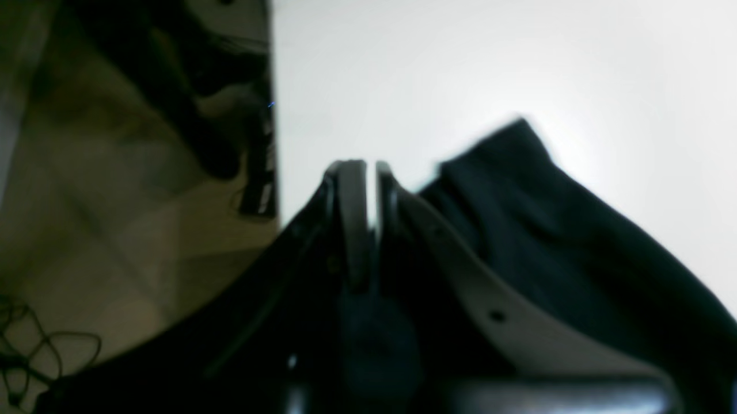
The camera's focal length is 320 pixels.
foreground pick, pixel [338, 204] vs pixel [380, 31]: pixel [338, 204]
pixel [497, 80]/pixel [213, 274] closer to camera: pixel [497, 80]
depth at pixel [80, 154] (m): 1.020
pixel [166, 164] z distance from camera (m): 1.009
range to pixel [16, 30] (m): 1.058
